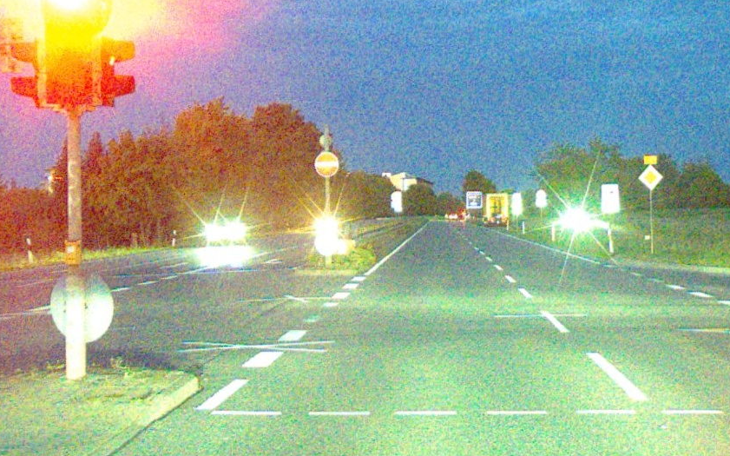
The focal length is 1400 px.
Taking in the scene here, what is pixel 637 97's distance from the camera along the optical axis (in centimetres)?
4622

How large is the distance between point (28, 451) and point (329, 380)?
4369 mm

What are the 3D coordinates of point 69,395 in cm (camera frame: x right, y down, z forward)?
(-232, 126, 1127)

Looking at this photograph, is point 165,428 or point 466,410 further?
point 466,410

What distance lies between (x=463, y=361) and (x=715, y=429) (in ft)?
17.0

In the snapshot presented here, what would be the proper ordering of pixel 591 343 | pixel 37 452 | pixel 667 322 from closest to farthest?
1. pixel 37 452
2. pixel 591 343
3. pixel 667 322

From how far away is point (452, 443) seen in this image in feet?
31.1

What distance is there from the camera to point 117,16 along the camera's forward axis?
482 inches

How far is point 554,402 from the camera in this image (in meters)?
11.6

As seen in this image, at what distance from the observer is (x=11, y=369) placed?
14553 millimetres

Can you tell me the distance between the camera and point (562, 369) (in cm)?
1396

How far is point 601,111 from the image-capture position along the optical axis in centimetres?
4657

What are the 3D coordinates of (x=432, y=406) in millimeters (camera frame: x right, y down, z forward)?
(547, 1373, 11292)

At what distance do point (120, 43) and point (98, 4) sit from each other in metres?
0.44

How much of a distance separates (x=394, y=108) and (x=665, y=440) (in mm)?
27092

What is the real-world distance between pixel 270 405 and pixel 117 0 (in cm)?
348

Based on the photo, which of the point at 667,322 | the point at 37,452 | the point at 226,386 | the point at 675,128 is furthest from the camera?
the point at 675,128

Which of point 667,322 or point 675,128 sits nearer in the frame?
point 667,322

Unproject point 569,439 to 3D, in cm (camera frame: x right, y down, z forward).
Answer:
(141, 139, 956)

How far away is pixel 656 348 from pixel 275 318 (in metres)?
6.85

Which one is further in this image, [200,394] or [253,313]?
[253,313]

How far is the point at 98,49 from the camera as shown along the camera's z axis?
11.9 meters

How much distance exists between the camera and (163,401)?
10984 mm
